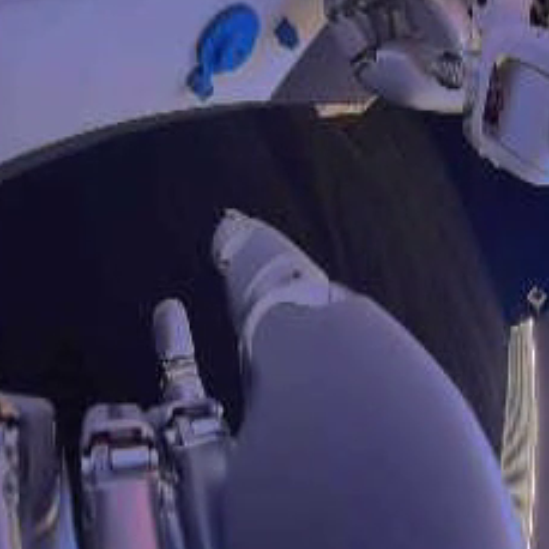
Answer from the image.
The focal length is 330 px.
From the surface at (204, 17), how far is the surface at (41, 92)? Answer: 13.1 cm.
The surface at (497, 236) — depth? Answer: 227.8 cm.
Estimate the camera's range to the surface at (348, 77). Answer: 54.4 cm.
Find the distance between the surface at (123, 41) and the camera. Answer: 19.9 cm.
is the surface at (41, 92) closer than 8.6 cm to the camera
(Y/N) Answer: N.
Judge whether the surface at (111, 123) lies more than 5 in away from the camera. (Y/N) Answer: Y.
